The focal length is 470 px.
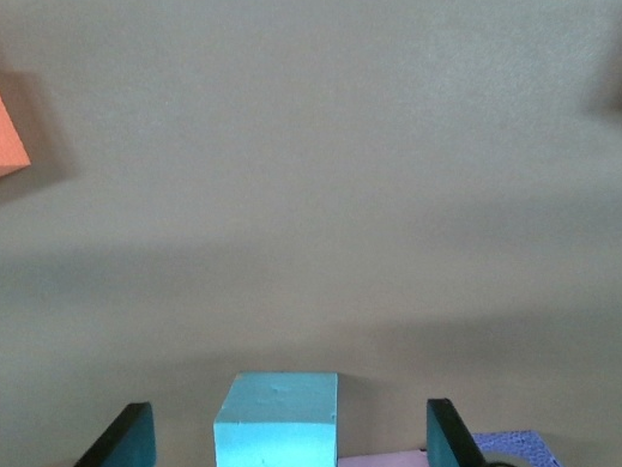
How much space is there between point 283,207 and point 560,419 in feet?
0.715

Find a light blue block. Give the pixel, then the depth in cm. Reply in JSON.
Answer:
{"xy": [275, 442], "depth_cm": 23.0}

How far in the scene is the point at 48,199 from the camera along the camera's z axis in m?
0.280

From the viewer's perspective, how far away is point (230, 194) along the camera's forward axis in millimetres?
273

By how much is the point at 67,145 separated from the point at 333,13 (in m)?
0.171

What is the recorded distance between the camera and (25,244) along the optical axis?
28.6cm

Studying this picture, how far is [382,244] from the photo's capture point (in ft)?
0.895

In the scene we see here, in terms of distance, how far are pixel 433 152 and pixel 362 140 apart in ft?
0.134

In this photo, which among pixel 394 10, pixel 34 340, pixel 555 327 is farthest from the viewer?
pixel 34 340

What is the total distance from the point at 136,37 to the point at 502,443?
1.053 ft

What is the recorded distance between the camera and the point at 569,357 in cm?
27.8

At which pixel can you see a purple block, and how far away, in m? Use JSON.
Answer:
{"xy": [520, 449], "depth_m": 0.270}

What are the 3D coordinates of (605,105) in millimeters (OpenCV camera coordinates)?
(164, -71, 253)

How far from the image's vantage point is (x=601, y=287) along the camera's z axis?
270mm

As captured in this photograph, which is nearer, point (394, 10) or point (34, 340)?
point (394, 10)

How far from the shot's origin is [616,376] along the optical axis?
27.8cm

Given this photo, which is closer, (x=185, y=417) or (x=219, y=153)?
(x=219, y=153)

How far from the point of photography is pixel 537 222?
0.872ft

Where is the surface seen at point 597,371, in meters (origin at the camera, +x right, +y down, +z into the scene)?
(0.176, 0.085, 0.278)
